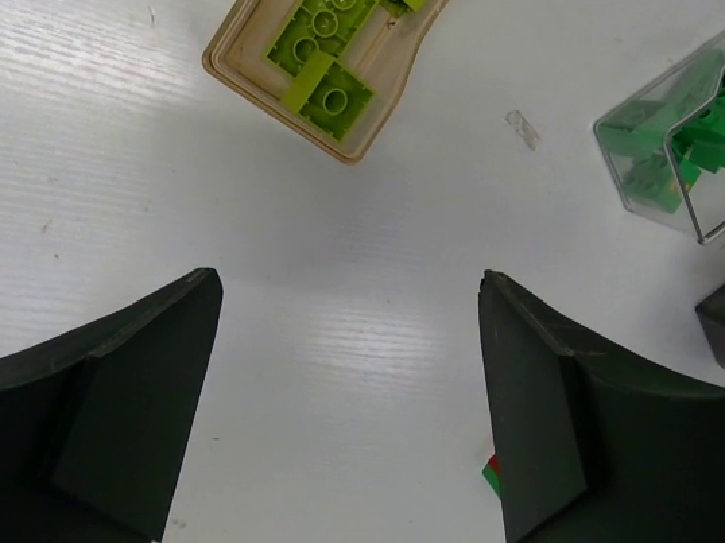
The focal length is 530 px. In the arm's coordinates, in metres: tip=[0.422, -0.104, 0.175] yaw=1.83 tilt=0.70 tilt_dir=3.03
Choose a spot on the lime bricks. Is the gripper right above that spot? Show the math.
Lime bricks: at (326, 18)
Spot straight below the gripper: (269, 188)
Offset right in the image ≈ 0.029 m
Offset up in the image ≈ 0.089 m
Image right, in the arm's axes = (cos(yaw), sin(yaw)) = (cos(1.83), sin(1.83)) = (-0.256, 0.967)
Image up, in the arm's axes = (-sin(yaw), cos(yaw)) = (-0.967, -0.256)
Move = offset right × image right + offset up × image up = 0.029 × (-0.256, 0.967) + 0.089 × (-0.967, -0.256) = (-0.093, 0.005) m
Goal = tip + move = (0.422, -0.104) + (-0.093, 0.005) = (0.329, -0.099) m
Length of the move = √((-0.093)² + 0.005²) = 0.093 m
Lined up (within 0.02 m)? 0.093 ≥ 0.02, so no
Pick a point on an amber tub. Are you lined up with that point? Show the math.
Amber tub: at (239, 24)
Spot straight below the gripper: (269, 188)
Offset right in the image ≈ -0.013 m
Offset up in the image ≈ 0.086 m
Image right, in the arm's axes = (cos(yaw), sin(yaw)) = (cos(1.83), sin(1.83)) = (-0.256, 0.967)
Image up, in the arm's axes = (-sin(yaw), cos(yaw)) = (-0.967, -0.256)
Move = offset right × image right + offset up × image up = -0.013 × (-0.256, 0.967) + 0.086 × (-0.967, -0.256) = (-0.080, -0.035) m
Goal = tip + move = (0.422, -0.104) + (-0.080, -0.035) = (0.342, -0.139) m
Length of the move = √((-0.080)² + (-0.035)²) = 0.087 m
Lined up (within 0.02 m)? 0.087 ≥ 0.02, so no
